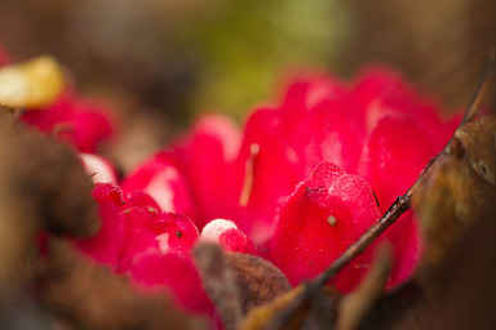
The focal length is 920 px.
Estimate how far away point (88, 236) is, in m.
0.101
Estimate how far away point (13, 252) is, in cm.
9.6
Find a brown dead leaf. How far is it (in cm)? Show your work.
Location: (459, 188)
Endpoints: (419, 275), (492, 117)
Size in the image = √((492 − 419)² + (275 − 117)²) = 174 px
Actual size ≈ 1.9 cm
Distance from the camera = focal length × actual size / size in the image = 920 × 1.9 / 174 = 10.0 cm
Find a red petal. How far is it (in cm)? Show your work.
Location: (324, 226)
Endpoints: (296, 284), (349, 174)
Size in the image = √((349 − 296)² + (284 − 174)²) = 122 px
Actual size ≈ 1.4 cm
Distance from the camera = focal length × actual size / size in the image = 920 × 1.4 / 122 = 10.6 cm
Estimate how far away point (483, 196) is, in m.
0.105
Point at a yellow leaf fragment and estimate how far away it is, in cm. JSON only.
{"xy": [20, 84], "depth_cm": 13.1}
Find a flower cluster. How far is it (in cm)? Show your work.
Location: (264, 184)
Endpoints: (78, 242), (442, 146)
Size in the image = √((442 − 78)² + (242 − 146)²) = 376 px
Actual size ≈ 4.9 cm
Distance from the camera = focal length × actual size / size in the image = 920 × 4.9 / 376 = 12.0 cm
